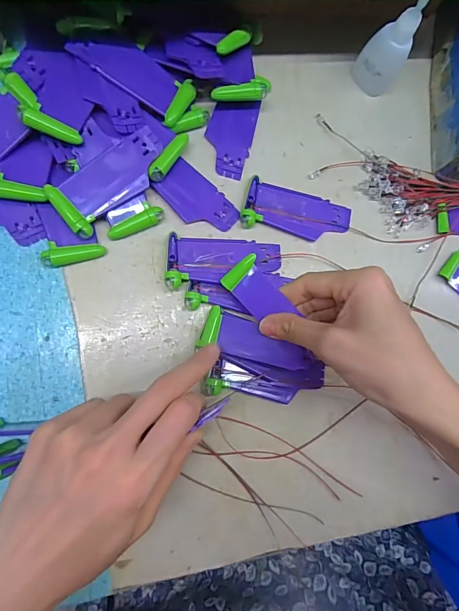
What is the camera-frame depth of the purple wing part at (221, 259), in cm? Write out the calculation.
Edge pixels: (166, 257), (279, 268)
Actual size across the view ≈ 8.8 cm
Size in the image = √((279 - 166)² + (268 - 257)²) = 114 px
Focal length ≈ 360 px
Depth = focal length · actual size / size in the image = 360 · 8.8 / 114 = 27.8 cm
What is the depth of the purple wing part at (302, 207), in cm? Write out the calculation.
Edge pixels: (246, 195), (347, 230)
Actual size across the view ≈ 8.8 cm
Size in the image = √((347 - 246)² + (230 - 195)²) = 107 px
Depth = focal length · actual size / size in the image = 360 · 8.8 / 107 = 29.6 cm
